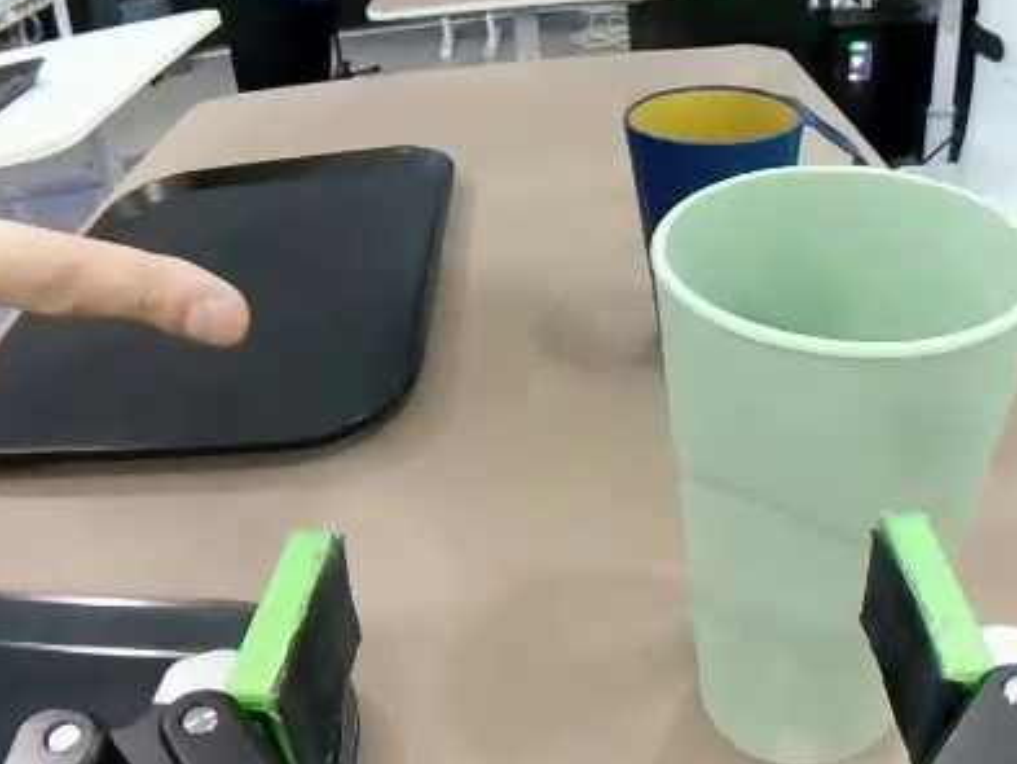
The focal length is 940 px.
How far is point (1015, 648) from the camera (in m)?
0.099
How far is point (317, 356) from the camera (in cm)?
46.2
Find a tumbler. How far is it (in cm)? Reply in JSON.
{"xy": [842, 446], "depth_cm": 18.2}
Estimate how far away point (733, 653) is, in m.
0.238
